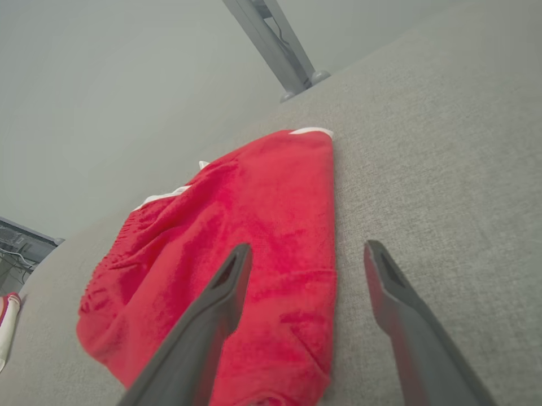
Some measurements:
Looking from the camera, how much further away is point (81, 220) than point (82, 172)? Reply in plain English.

Depth-wise, point (81, 220) exceeds point (82, 172) by 17 cm.

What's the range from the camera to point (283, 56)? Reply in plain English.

The depth of point (283, 56) is 52 cm.

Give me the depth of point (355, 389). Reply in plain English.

Point (355, 389) has a depth from the camera of 11 cm.

